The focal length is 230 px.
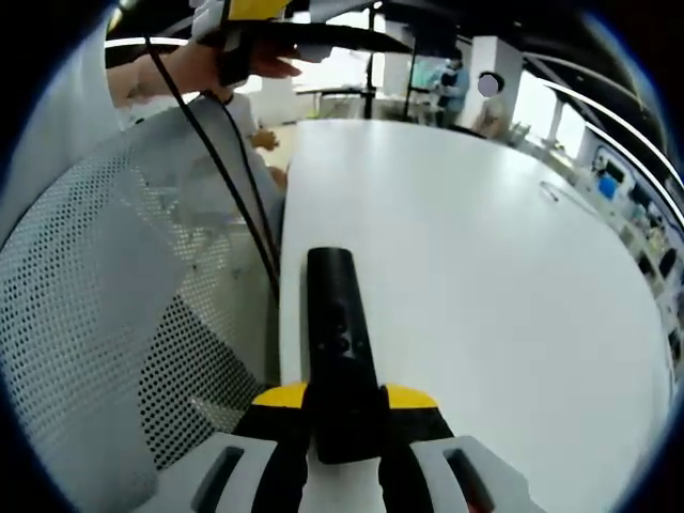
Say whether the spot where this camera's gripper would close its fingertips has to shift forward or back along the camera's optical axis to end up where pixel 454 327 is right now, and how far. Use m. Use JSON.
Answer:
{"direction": "forward", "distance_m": 0.023}

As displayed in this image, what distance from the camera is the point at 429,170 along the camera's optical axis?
1.113 ft

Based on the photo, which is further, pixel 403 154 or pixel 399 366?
pixel 403 154

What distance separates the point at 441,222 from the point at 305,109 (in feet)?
12.94

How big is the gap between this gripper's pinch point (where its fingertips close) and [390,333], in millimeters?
32

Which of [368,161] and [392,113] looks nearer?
[368,161]

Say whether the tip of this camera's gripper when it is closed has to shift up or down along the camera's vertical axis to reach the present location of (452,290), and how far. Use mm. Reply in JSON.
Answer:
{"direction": "up", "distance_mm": 41}

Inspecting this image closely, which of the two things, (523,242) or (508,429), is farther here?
(523,242)

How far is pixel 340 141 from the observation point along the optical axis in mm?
418

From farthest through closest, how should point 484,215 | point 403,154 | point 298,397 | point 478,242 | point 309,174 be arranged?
point 403,154 > point 309,174 > point 484,215 > point 478,242 > point 298,397

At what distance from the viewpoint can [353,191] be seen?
269 mm

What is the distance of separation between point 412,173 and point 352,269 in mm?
242

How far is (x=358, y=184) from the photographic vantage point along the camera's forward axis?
0.929 feet

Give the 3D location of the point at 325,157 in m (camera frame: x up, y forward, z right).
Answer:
(0.197, 0.349, -0.031)

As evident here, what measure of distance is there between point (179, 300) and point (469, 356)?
0.720 feet

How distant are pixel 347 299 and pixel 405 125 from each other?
70.4 cm

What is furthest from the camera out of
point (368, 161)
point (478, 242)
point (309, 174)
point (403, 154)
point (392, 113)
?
point (392, 113)

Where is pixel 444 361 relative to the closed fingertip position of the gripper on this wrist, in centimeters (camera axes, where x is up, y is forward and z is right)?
(-0.4, 0.6, 5.6)

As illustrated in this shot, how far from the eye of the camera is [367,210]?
0.24 meters

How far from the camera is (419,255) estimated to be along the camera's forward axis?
0.20 m

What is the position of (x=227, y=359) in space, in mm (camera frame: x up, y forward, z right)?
(-67, 150, -91)

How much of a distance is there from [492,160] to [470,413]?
0.62 meters

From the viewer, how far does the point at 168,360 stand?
0.12 metres

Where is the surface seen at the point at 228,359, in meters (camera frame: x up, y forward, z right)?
(-0.067, 0.151, -0.090)

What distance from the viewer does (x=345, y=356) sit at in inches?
4.52

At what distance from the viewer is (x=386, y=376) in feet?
0.42

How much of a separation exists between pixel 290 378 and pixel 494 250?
9.29 inches
